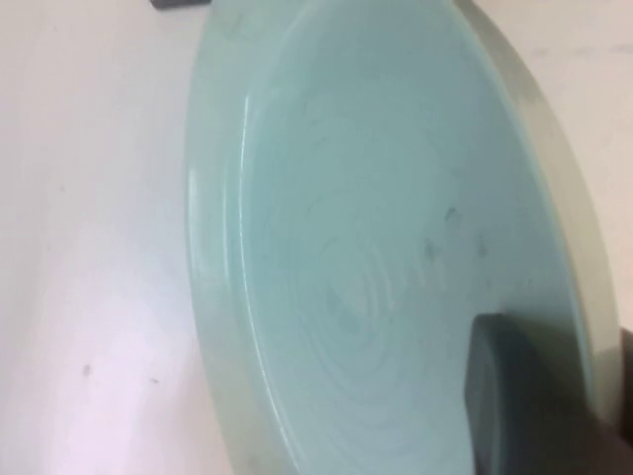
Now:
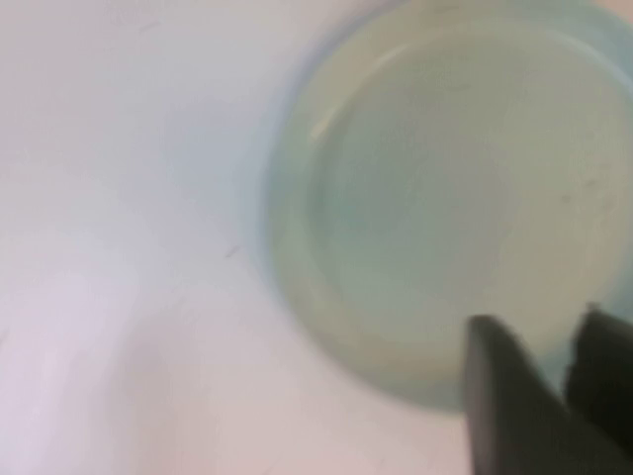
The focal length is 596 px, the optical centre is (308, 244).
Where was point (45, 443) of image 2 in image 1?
[138, 455]
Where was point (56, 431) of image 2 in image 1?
[147, 443]
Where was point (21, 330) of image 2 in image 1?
[107, 356]
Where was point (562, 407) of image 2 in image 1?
on the gripper
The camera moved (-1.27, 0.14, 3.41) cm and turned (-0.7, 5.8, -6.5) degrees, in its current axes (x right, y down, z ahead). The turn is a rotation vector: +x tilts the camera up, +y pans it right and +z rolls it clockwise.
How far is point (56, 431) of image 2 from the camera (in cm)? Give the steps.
Same point in image 1: (147, 443)
Lens distortion: small
Without the rotation = (147, 443) rotated by (0.7, -5.8, 6.5) degrees = (59, 418)
Parallax in y = 418 - 431 = -13 px
Pixels from centre = 418 - 244 = 174 px
Depth = (focal length * move down - pixels from centre * move ahead) / parallax = (596 * 0.14 - 174 * 3.41) / (-13) = (83.44 - 593.34) / (-13) = -509.9 / (-13) = 39.2 cm
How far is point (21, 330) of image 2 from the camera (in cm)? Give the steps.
Same point in image 1: (107, 356)
Lens distortion: small
Without the rotation = (107, 356) rotated by (0.7, -5.8, 6.5) degrees = (26, 325)
Parallax in x = 26 - 21 = 5 px, too small to triangulate
Depth by eye ~ 41.6 cm
